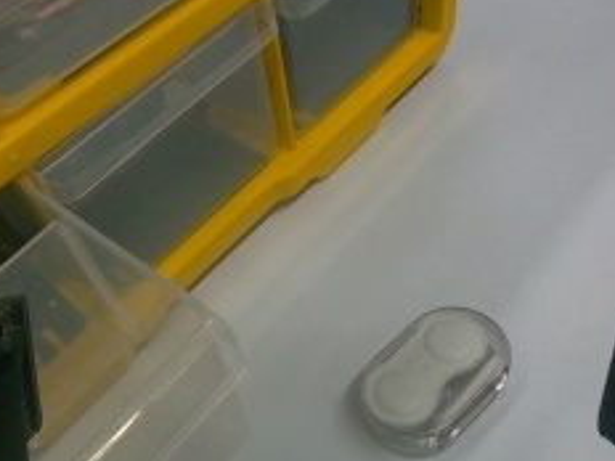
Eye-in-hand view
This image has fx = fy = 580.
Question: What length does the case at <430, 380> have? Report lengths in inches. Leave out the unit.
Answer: 2.5

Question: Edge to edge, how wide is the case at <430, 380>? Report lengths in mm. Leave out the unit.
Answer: 42

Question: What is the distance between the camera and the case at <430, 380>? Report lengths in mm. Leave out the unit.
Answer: 217

